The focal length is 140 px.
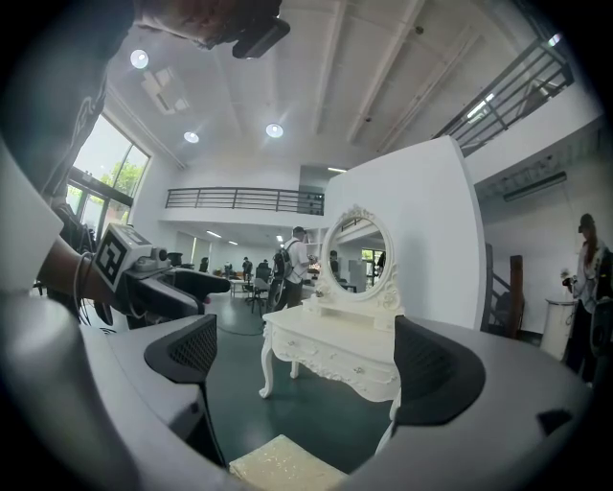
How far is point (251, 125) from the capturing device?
330.7 centimetres

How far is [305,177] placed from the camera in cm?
418.6

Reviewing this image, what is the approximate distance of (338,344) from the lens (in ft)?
2.010

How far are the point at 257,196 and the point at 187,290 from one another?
13.188 ft

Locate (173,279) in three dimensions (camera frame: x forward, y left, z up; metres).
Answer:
(0.177, 0.206, -0.053)

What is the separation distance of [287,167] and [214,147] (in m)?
2.572

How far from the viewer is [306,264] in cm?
218.8

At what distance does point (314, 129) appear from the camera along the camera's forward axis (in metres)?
3.504

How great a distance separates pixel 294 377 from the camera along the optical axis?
45.35 inches

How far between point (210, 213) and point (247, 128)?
8.907 ft

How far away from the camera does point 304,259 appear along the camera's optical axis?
216.1 centimetres

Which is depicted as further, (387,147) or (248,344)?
(387,147)

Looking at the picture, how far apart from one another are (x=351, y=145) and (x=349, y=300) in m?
4.683

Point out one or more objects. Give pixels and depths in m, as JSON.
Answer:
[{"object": "backpack", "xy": [287, 268], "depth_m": 2.058}, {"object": "white carved dressing table", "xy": [334, 356], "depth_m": 0.609}]

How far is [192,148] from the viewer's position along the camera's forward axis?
354.9 centimetres

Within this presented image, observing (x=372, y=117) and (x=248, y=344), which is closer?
(x=248, y=344)

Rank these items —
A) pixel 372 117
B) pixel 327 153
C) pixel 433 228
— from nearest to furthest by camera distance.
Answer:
pixel 433 228 < pixel 372 117 < pixel 327 153

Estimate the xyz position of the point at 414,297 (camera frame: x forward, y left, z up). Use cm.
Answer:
(87.9, -79.4, -38.0)
